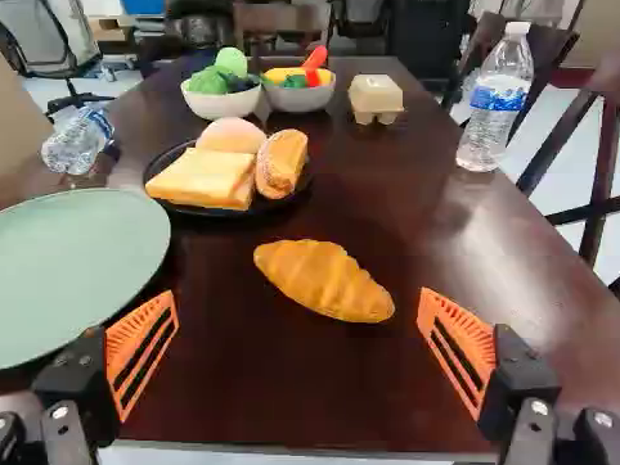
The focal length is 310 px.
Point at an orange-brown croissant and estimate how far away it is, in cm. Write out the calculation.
Position in the image: (323, 280)
Edge pixels: (263, 244), (393, 315)
Size in pixels = sqrt((393 - 263)**2 + (315 - 244)**2) = 148 px
True size ~ 13.8 cm
Distance = focal length * true size / size in pixels = 310 * 13.8 / 148 = 28.9 cm
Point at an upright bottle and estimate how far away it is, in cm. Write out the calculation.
Position in the image: (497, 99)
Edge pixels: (474, 87), (523, 107)
Size in pixels = sqrt((523 - 474)**2 + (107 - 87)**2) = 53 px
True size ~ 7.1 cm
Distance = focal length * true size / size in pixels = 310 * 7.1 / 53 = 41.5 cm
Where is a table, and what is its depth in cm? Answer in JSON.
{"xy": [413, 215], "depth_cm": 39.5}
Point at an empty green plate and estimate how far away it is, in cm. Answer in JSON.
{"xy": [28, 278], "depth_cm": 31.1}
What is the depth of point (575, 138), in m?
2.24
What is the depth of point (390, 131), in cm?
59.4
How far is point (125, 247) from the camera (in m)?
0.34
